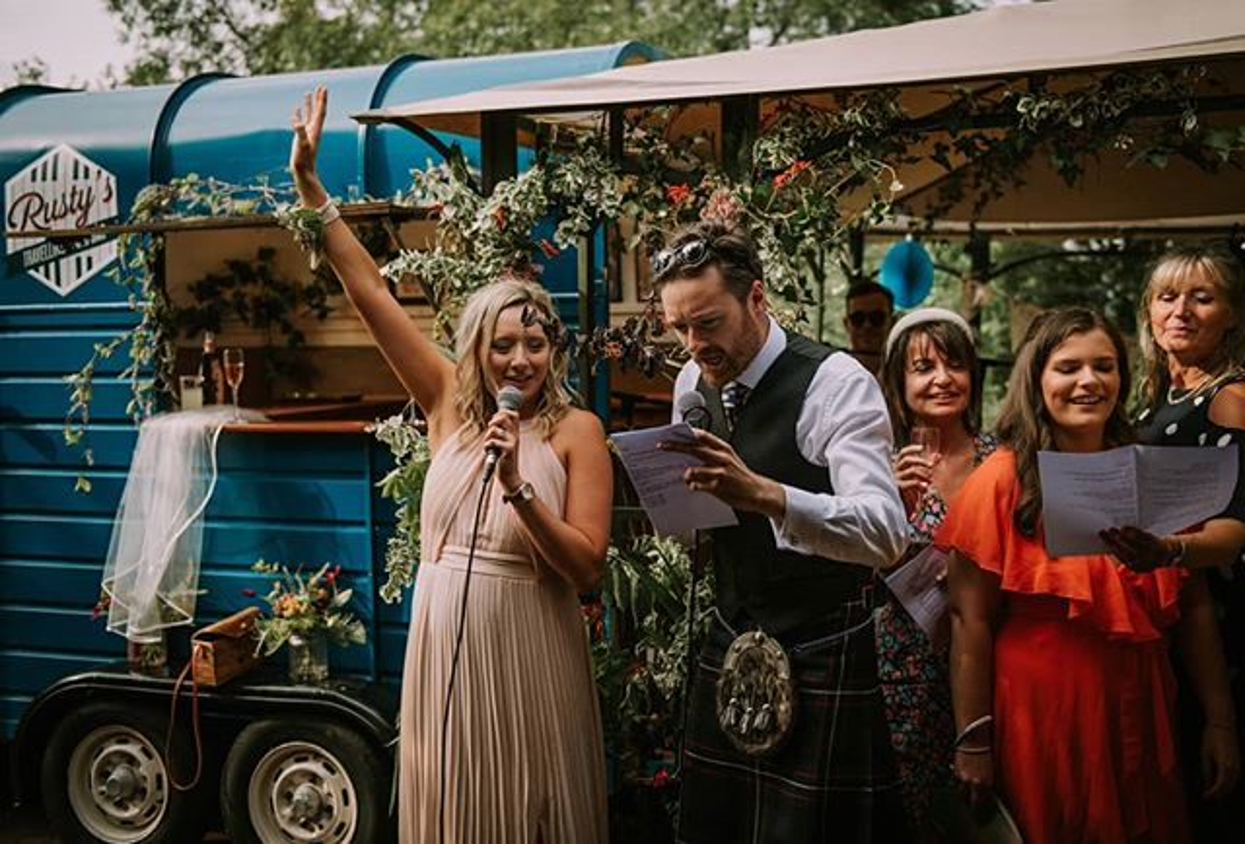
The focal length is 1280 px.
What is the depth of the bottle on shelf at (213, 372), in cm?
594.1
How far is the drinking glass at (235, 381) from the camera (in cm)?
564.5
